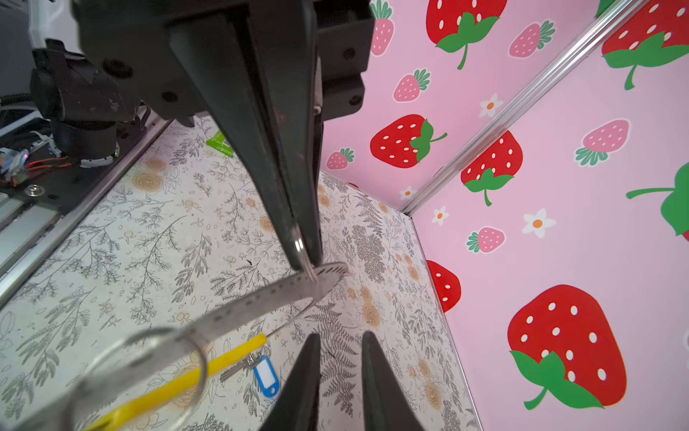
<question>Is the blue tag located at [266, 372] less than 20 cm away from the gripper tips or not?</question>
<answer>no</answer>
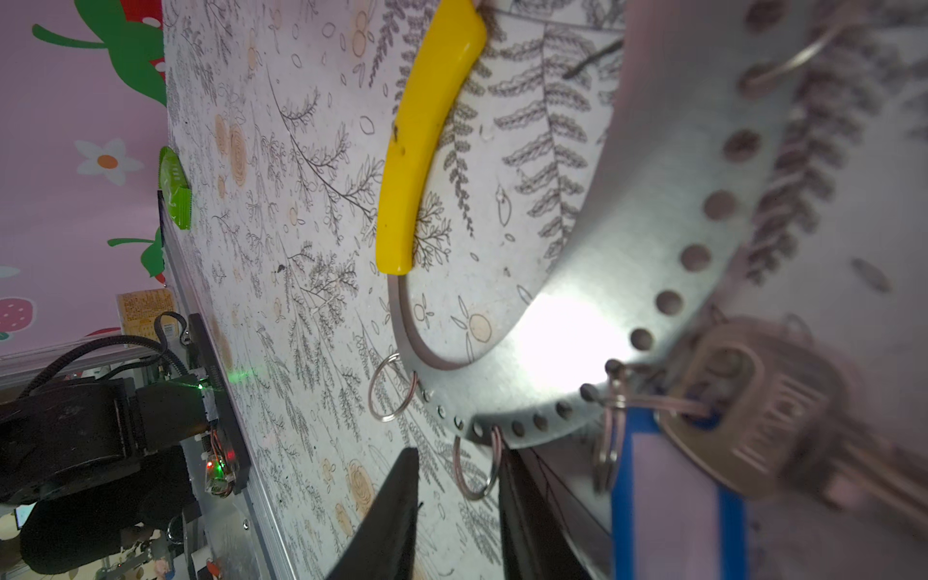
<question>Is the blue-tagged key located at [752, 396] less than 10 cm away from the gripper tips or not?</question>
<answer>yes</answer>
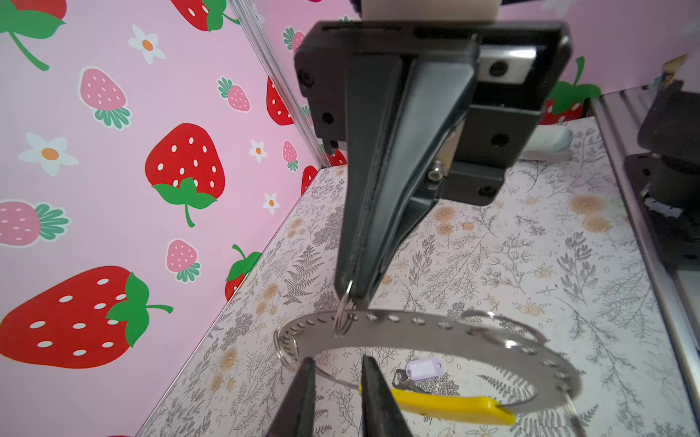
<question>Is the lilac-tagged key located at [423, 368] less than 14 cm away from the gripper tips or not?</question>
<answer>no</answer>
